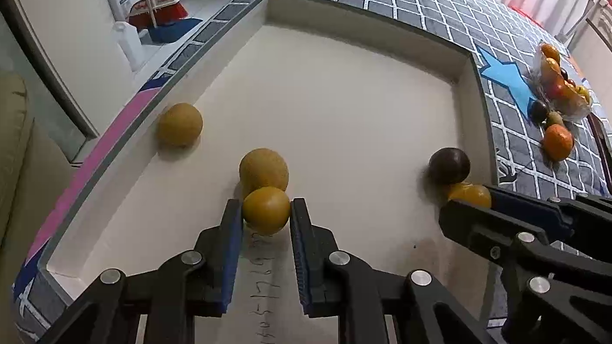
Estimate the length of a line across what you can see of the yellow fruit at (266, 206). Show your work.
Actual size: about 2.1 cm
Opposite edges: (266, 186), (266, 234)
Size in the image = 234 - 186 = 48 px
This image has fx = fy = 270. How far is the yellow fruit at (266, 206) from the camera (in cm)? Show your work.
Depth = focal length * actual size / size in the image = 270 * 2.1 / 48 = 11.8 cm
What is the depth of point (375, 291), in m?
0.062
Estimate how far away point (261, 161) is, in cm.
13.3
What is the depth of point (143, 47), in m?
1.131
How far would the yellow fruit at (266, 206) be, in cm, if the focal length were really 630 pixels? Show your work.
Depth = focal length * actual size / size in the image = 630 * 2.1 / 48 = 27.6 cm
